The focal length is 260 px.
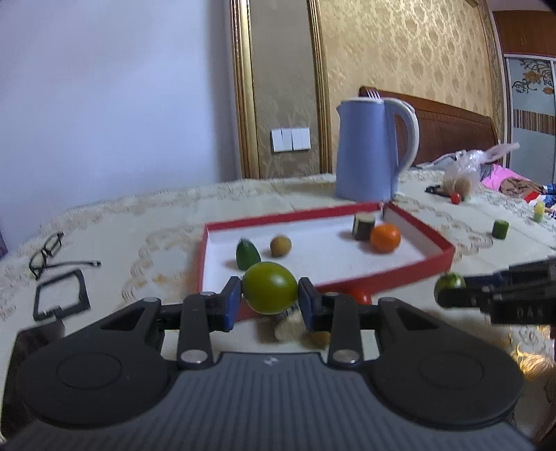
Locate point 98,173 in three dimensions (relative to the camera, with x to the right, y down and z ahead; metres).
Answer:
(-0.690, -0.183, 0.856)

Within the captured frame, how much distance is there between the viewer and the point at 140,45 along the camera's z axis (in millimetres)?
759

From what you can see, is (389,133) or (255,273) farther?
(389,133)

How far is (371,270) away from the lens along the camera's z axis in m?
0.308

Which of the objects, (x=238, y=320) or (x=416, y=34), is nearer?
(x=238, y=320)

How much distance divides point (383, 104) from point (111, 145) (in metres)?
0.944

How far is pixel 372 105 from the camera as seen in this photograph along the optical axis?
479 mm

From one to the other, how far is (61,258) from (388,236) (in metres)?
0.563

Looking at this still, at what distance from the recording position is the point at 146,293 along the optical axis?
0.284 metres

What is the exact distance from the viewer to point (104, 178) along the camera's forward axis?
34.35 inches

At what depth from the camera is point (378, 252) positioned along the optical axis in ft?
1.131

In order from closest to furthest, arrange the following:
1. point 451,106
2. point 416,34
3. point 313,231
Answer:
point 313,231
point 416,34
point 451,106

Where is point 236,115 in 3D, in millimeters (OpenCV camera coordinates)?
(-132, -401, 932)

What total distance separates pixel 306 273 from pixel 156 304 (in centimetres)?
24.1

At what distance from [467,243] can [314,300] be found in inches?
15.03

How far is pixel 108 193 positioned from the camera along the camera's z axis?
2.932ft

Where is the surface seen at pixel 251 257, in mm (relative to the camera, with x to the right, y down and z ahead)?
(-25, 47, 320)

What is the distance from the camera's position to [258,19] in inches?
32.40

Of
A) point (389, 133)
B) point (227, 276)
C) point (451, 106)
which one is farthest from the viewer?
point (451, 106)

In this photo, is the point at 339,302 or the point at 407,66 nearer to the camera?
the point at 339,302

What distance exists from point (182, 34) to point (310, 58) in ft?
1.807

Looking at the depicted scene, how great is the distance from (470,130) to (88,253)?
2249 millimetres

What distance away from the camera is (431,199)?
1.774 feet
